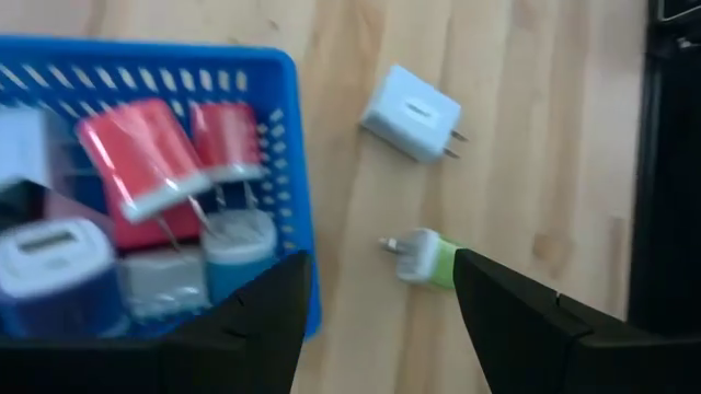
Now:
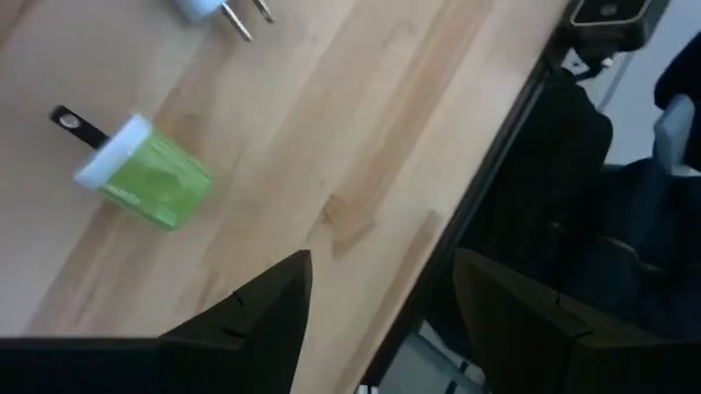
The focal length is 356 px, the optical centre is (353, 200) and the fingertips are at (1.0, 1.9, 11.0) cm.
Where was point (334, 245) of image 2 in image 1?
[551, 272]
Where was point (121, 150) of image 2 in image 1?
[432, 252]
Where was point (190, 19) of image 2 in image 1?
[418, 160]
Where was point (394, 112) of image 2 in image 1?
[552, 156]
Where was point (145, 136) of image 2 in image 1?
[438, 240]
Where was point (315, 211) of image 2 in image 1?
[528, 251]
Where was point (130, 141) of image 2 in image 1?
[433, 245]
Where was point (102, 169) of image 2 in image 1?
[427, 268]
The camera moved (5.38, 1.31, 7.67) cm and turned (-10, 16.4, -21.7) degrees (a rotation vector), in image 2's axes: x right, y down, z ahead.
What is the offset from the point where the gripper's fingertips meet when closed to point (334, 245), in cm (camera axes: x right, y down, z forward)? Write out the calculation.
Same point in image 1: (551, 272)
Lens distortion: small
With the camera's turn undone = (551, 272) rotated by (10, -16.4, 21.7) degrees = (408, 248)
Shift in x = 408 − 334 = 74 px
Pixels from centre = 408 − 353 = 55 px
Depth = (focal length × move right − pixels from centre × move ahead) / shift = (356 × 5.38 − 55 × 7.67) / 74 = (1915.28 − 421.85) / 74 = 1493.43 / 74 = 20.2 cm
Right of the camera = (x − centre x) × depth / focal length = (334 − 353) × 20.2 / 356 = -1.1 cm
Down from the camera = (y − centre y) × depth / focal length = (245 − 200) × 20.2 / 356 = 2.6 cm
Offset = (right, down, depth) − fingertips = (-1.1, 2.6, 20.2) − (1.0, 1.9, 11.0) = (-2.1, 0.7, 9.2) cm
If I closed now, would that point be between the fingertips? no
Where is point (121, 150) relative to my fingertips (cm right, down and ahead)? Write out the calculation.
Same point in image 1: (432, 252)
Lens distortion: small
With the camera's turn undone = (432, 252) rotated by (10, -16.4, 21.7) degrees = (318, 196)
Shift in x = 318 − 121 = 197 px
Pixels from centre = 318 − 353 = -35 px
Depth = (focal length × move right − pixels from centre × move ahead) / shift = (356 × 5.38 − (-35) × 7.67) / 197 = (1915.28 − (-268.45)) / 197 = 2183.73 / 197 = 11.1 cm
Right of the camera = (x − centre x) × depth / focal length = (121 − 353) × 11.1 / 356 = -7.2 cm
Down from the camera = (y − centre y) × depth / focal length = (150 − 200) × 11.1 / 356 = -1.6 cm
Offset = (right, down, depth) − fingertips = (-7.2, -1.6, 11.1) − (1.0, 1.9, 11.0) = (-8.2, -3.5, 0.1) cm
If I closed now, would that point be between the fingertips? no
